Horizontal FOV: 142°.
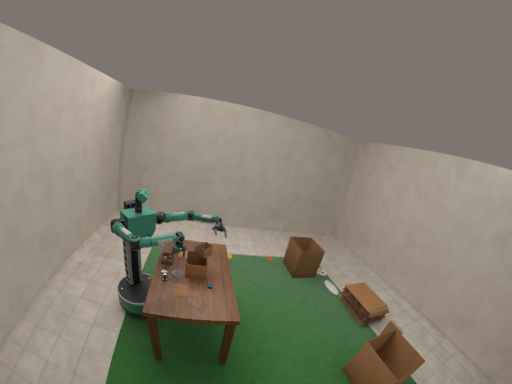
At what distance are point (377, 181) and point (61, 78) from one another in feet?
20.300

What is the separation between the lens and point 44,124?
4.535 ft

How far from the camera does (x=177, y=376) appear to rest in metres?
1.281

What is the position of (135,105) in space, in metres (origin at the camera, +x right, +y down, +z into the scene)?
(-2.706, -1.943, 3.807)

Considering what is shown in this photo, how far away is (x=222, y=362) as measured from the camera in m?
1.535

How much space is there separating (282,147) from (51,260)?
5.038 metres

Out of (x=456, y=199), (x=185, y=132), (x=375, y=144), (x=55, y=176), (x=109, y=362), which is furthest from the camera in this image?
(x=375, y=144)

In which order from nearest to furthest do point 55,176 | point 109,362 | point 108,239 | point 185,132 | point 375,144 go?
point 109,362, point 55,176, point 108,239, point 185,132, point 375,144

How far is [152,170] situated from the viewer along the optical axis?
4299 mm

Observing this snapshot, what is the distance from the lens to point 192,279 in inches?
68.56

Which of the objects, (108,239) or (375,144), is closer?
(108,239)

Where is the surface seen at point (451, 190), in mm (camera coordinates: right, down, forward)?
(3435, -26, 2470)

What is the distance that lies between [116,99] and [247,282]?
4184 mm

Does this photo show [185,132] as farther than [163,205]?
No

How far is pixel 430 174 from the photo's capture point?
9.708ft

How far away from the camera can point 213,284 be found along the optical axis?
175.1cm

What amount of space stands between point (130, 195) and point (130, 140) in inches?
51.36

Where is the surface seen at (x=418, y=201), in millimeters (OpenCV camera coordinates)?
(3206, 187, 3190)

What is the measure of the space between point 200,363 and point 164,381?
0.432 metres

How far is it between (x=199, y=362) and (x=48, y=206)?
8.547 ft

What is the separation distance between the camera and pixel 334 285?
3.340 metres

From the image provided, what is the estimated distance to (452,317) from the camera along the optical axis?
1.835 metres

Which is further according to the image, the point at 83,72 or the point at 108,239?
the point at 108,239
